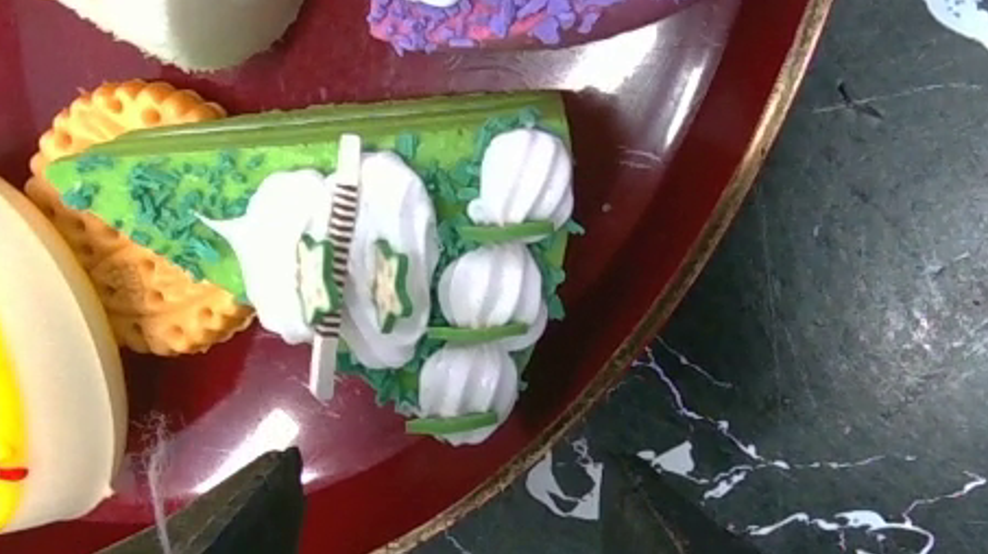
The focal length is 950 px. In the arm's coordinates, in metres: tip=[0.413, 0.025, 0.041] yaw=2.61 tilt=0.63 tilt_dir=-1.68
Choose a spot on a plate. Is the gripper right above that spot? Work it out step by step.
Plate: at (679, 90)
Where the gripper would land: (447, 469)
Error right in the image ≈ 0.032 m
Error up in the image ≈ 0.058 m
Image right, in the arm's axes = (cos(yaw), sin(yaw)) = (cos(2.61), sin(2.61)) = (-0.862, 0.507)
Image up, in the arm's axes = (-sin(yaw), cos(yaw)) = (-0.507, -0.862)
Move = error right × image right + error up × image up = 0.032 × (-0.862, 0.507) + 0.058 × (-0.507, -0.862) = (-0.057, -0.034) m
Goal = tip + move = (0.413, 0.025) + (-0.057, -0.034) = (0.356, -0.009) m
Length of the move = √((-0.057)² + (-0.034)²) = 0.066 m
Lined up (within 0.02 m)? 0.066 ≥ 0.02, so no
